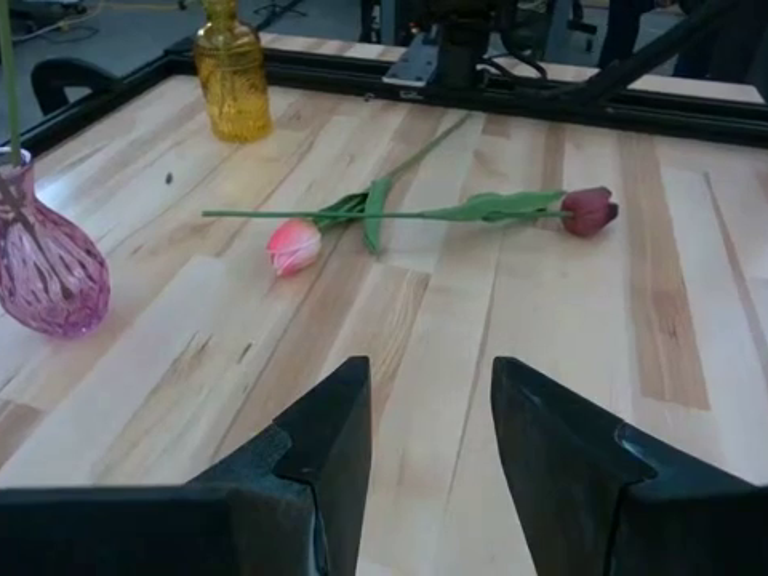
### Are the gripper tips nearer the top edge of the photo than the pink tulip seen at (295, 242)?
No.

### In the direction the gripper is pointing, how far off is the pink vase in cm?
Roughly 18.0 centimetres.

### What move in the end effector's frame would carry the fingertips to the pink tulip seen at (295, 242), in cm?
Left by 7.3 centimetres, down by 3.4 centimetres and forward by 25.1 centimetres.

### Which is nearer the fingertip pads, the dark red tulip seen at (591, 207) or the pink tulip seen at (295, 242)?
The pink tulip.

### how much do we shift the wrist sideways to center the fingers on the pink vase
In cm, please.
Left by 20.0 centimetres.

